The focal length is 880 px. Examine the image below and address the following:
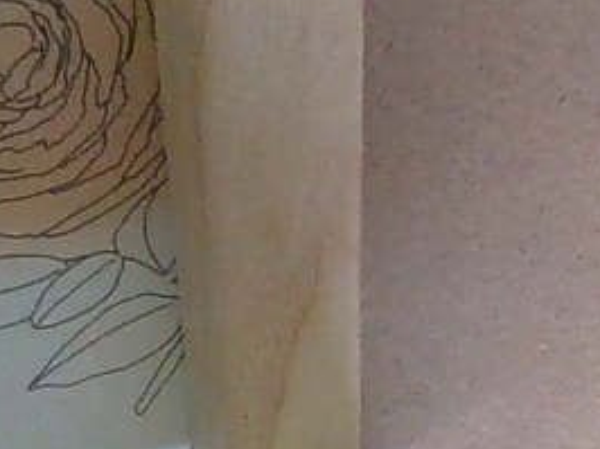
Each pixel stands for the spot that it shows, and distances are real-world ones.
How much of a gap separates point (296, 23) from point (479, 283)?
4.2 cm

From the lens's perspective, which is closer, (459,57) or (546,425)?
(459,57)

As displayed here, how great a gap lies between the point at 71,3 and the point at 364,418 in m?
0.060

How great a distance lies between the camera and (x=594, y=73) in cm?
10.0

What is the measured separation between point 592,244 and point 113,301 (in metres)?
0.058

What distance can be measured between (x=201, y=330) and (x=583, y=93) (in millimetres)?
51

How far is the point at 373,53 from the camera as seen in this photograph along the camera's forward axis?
9.1 cm

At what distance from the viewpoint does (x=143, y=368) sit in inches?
3.86

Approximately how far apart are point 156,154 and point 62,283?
16 mm

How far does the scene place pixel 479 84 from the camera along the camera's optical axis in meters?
0.096

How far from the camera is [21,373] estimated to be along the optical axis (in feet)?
0.304

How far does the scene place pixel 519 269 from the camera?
0.107 m

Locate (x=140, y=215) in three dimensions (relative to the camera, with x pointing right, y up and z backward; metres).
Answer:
(-0.016, 0.001, -0.091)

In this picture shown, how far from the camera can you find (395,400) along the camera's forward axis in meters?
0.110

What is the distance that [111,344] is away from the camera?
0.313 feet

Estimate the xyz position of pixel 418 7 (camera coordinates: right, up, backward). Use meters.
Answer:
(0.012, 0.022, -0.090)

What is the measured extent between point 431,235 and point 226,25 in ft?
0.120

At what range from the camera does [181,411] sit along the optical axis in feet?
0.336

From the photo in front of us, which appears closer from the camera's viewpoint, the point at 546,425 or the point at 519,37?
the point at 519,37

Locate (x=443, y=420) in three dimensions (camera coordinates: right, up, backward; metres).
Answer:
(0.018, -0.025, -0.113)

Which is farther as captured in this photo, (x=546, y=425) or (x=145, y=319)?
(x=546, y=425)
